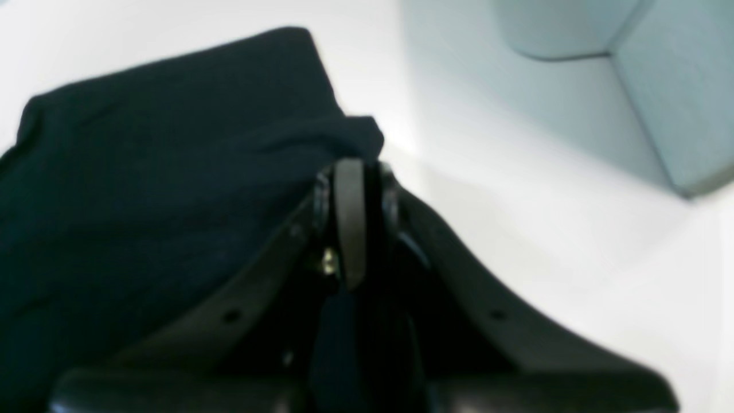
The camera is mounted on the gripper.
- Compute the depth of the point at [421, 108] in camera coordinates. A rough figure will do.
- 19 centimetres
- The point at [486, 300] or the point at [13, 183]: which one is farther away from the camera?
- the point at [13, 183]
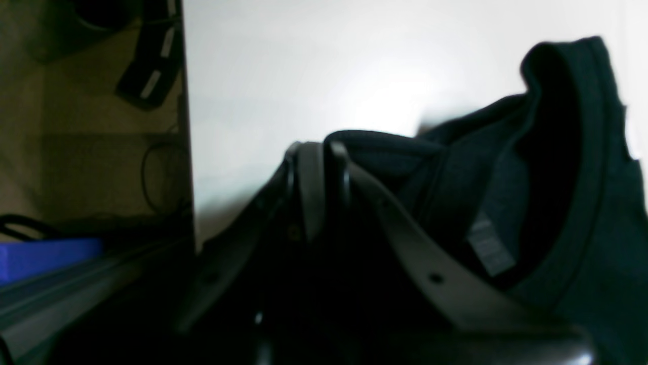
- Compute the depth of the point at [152, 138] in camera coordinates. A rough figure will do.
- 75 centimetres
- The point at [283, 87] or the point at [29, 31]: which one is farther away from the camera?
- the point at [29, 31]
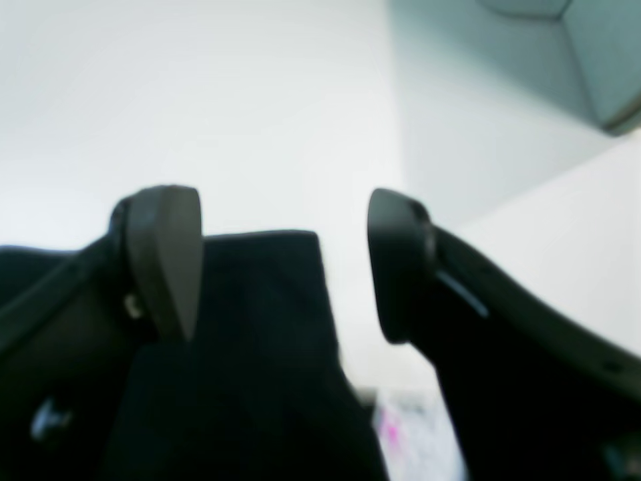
- Compute the depth of the point at [293, 30] in camera coordinates. A rough figure will do.
- 26 centimetres
- The point at [316, 359] or the point at [491, 246]: which one is farther away from the camera?
- the point at [491, 246]
